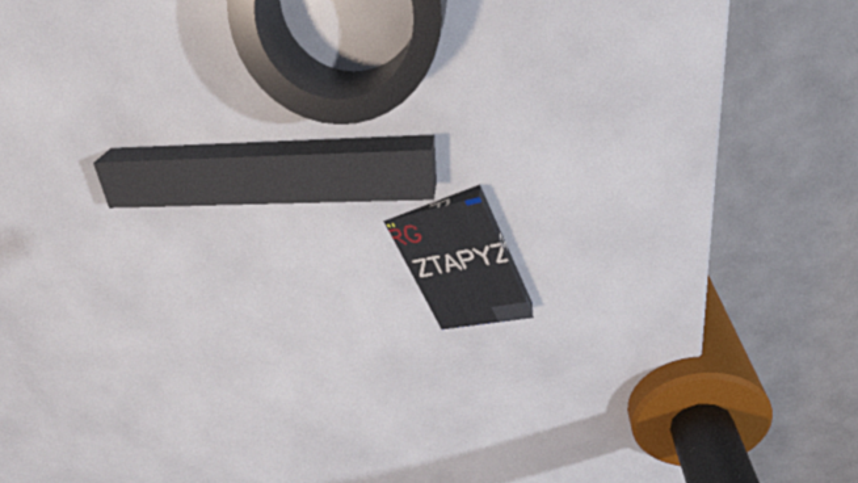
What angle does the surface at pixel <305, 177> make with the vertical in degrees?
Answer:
90
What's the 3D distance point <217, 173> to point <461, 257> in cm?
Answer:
15.7
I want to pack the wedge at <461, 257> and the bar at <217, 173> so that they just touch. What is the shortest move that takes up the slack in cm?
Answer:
1.1
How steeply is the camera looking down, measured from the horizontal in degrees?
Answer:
60
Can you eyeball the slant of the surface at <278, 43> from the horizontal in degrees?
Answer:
90
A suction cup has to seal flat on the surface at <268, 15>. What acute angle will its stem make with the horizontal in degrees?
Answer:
0
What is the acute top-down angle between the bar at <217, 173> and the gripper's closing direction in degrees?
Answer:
6
